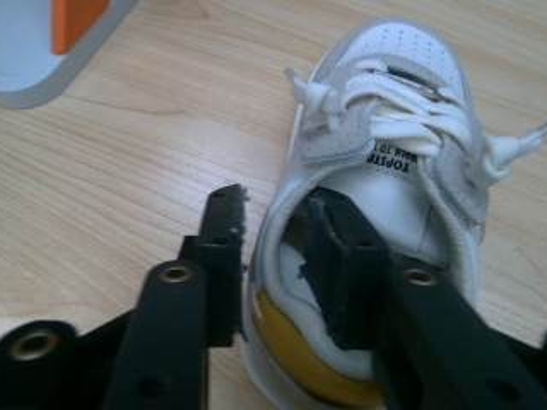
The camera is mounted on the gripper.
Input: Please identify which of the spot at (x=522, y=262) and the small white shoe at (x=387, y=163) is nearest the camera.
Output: the small white shoe at (x=387, y=163)
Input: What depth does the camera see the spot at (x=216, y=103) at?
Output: 17.9 cm
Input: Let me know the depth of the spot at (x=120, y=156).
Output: 16.4 cm
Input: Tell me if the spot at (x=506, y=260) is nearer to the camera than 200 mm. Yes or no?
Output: yes
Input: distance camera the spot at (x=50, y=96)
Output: 17.0 cm
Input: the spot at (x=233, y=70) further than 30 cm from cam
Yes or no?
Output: no
